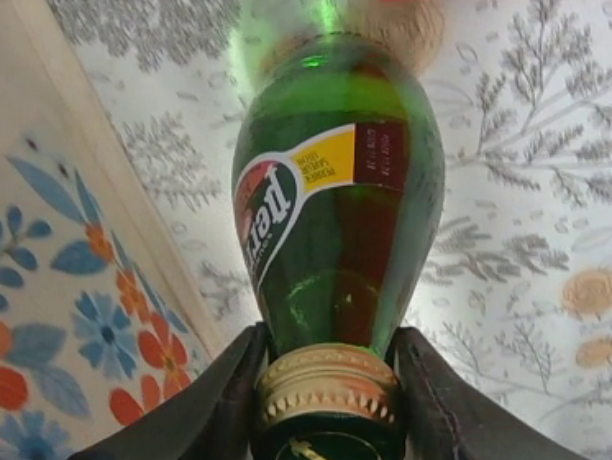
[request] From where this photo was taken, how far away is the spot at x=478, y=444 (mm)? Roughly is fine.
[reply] About 76 mm.
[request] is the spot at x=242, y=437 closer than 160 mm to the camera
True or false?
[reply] True.
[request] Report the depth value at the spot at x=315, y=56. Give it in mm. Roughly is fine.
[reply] About 198 mm.
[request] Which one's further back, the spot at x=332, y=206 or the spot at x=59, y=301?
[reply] The spot at x=59, y=301.
